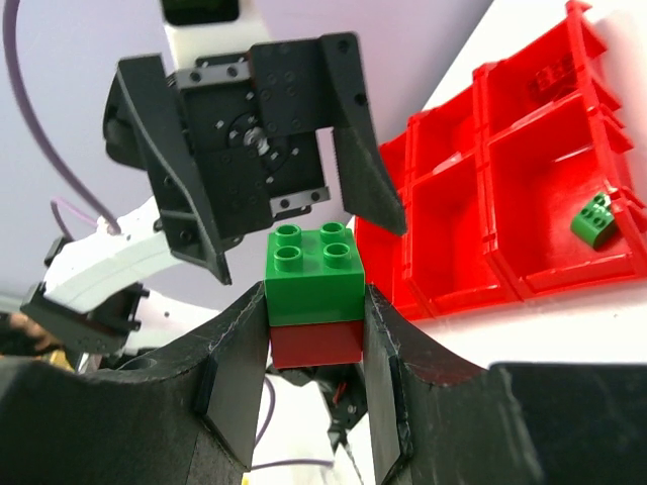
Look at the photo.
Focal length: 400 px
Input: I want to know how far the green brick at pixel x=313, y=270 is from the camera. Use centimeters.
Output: Looks like 12.7 cm.
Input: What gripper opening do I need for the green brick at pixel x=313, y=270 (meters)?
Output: I'd put it at 0.031 m.
